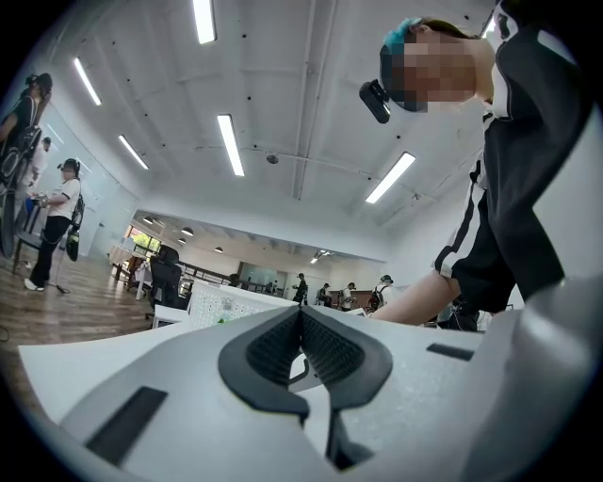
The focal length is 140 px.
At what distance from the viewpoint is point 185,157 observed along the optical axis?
3.064 m

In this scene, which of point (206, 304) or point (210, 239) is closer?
point (206, 304)

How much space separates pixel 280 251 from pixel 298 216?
2480 mm

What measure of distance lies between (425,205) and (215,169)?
17.878 feet

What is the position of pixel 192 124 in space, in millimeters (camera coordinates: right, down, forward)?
(-2352, -2497, 2167)

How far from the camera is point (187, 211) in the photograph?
3391 millimetres

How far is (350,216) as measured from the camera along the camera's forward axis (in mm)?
3795

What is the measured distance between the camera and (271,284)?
5309 millimetres

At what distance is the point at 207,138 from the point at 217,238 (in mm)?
4280

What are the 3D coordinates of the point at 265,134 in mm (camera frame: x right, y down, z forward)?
(-674, -2044, 2388)

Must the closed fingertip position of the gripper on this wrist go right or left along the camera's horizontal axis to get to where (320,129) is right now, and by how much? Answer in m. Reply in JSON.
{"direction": "right", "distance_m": 0.341}

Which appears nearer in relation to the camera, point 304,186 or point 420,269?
point 420,269

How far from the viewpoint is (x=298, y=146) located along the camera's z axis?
2.371 meters

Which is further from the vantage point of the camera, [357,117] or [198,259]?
[198,259]

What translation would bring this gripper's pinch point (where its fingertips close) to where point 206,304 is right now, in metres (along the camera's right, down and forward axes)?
(-0.307, 0.163, 0.276)

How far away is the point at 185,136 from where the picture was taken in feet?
8.027

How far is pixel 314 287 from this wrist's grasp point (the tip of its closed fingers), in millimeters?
5645

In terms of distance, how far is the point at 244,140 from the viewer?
2.577 meters

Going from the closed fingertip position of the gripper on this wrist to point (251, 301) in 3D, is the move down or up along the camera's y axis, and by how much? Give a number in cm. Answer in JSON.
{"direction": "down", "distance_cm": 13.9}

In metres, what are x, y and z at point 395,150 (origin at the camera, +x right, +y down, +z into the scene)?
(1.677, -1.540, 1.974)

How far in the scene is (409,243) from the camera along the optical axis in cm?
290.1

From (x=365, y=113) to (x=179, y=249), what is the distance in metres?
8.053

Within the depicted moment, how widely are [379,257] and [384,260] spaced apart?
19.4cm

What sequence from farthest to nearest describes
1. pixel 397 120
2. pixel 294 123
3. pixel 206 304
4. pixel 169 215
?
pixel 169 215 > pixel 294 123 > pixel 397 120 > pixel 206 304

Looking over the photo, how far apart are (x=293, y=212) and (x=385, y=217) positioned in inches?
100.04

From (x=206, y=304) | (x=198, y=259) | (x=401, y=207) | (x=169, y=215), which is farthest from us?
(x=198, y=259)

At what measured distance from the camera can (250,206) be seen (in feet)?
11.851
